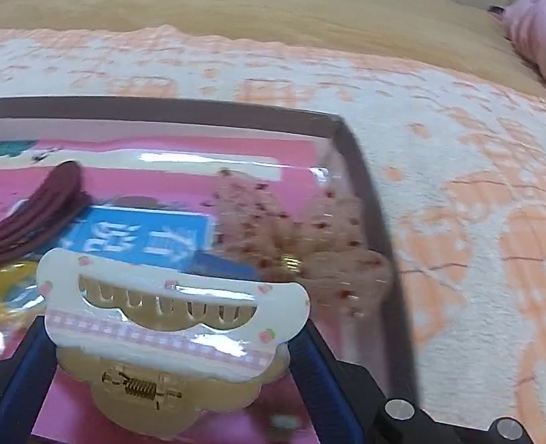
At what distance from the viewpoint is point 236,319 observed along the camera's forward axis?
104 millimetres

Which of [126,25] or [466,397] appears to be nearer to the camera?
[466,397]

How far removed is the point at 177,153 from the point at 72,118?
3.28 inches

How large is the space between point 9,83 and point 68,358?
1.277 ft

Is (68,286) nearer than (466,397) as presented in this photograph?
Yes

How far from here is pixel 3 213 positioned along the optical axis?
20.8 centimetres

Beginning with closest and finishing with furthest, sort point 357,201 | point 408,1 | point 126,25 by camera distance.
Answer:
point 357,201
point 126,25
point 408,1

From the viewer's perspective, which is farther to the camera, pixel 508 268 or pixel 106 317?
pixel 508 268

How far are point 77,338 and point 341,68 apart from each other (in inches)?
17.22

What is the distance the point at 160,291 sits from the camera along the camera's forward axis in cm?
10.3

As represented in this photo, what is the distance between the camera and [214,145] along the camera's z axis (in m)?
0.280

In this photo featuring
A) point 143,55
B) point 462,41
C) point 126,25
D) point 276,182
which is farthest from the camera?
point 462,41

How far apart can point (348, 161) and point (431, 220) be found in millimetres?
67

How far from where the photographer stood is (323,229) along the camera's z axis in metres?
0.192

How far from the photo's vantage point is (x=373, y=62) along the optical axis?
19.63 inches

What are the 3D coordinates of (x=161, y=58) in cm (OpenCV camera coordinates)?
(-11.6, -17.9, 41.5)

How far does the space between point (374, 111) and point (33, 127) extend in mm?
291

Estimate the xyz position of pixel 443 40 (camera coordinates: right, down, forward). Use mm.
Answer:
(370, -360, 743)

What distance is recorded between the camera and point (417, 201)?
0.269 meters

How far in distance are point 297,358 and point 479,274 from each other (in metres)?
0.171

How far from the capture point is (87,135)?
0.895 ft

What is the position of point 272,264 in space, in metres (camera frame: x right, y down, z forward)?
(0.000, 0.018, 0.175)

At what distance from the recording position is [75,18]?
0.574 metres
